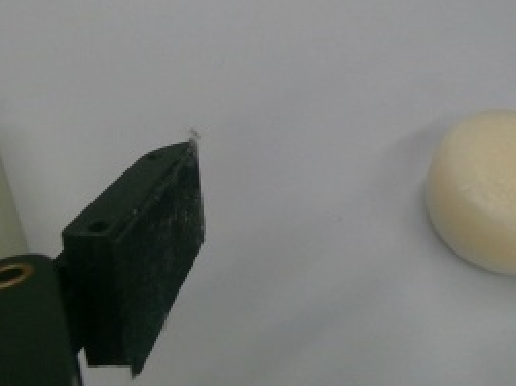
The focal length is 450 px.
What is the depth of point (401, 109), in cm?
23.2
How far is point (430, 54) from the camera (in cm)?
26.1
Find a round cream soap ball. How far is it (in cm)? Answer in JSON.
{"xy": [477, 185], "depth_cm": 16.5}
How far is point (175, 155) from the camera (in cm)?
9.1
